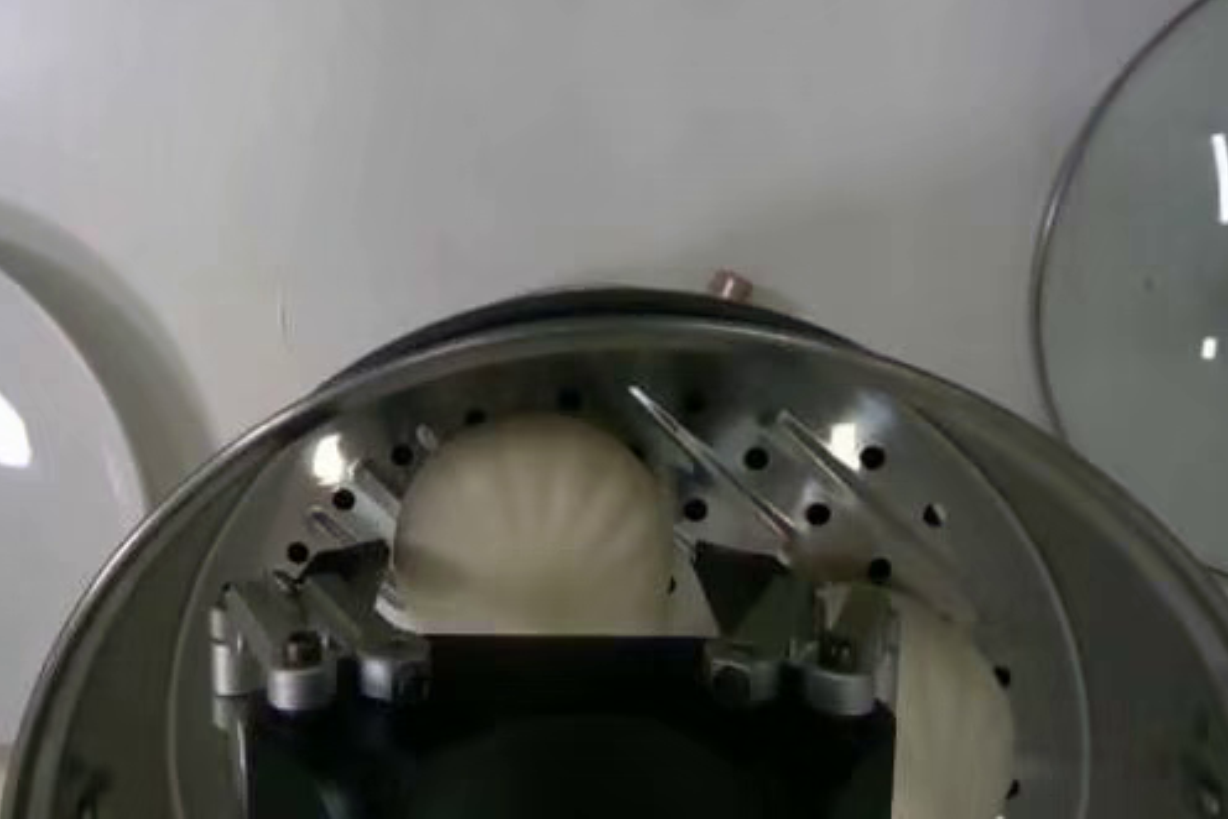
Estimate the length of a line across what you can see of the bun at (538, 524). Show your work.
Physical size ≈ 7.9 cm
Opposite edges: (399, 524), (672, 524)
Apparent size = 672 - 399 = 273 px
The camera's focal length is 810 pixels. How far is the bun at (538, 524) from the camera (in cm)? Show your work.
Depth = focal length * physical size / apparent size = 810 * 7.9 / 273 = 23.4 cm
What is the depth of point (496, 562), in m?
0.226
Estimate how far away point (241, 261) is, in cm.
38.4
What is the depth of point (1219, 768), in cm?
19.0
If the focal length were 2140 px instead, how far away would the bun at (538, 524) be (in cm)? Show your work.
Depth = focal length * physical size / apparent size = 2140 * 7.9 / 273 = 61.9 cm
